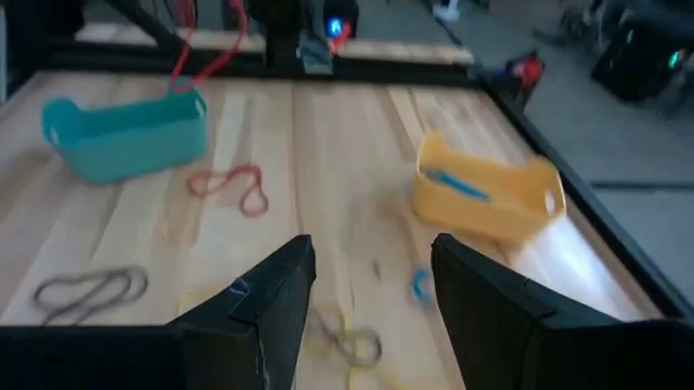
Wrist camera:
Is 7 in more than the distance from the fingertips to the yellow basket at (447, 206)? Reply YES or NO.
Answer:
NO
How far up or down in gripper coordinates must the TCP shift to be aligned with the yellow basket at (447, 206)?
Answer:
down 3.4 in
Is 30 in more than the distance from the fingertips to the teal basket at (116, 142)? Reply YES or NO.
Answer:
YES
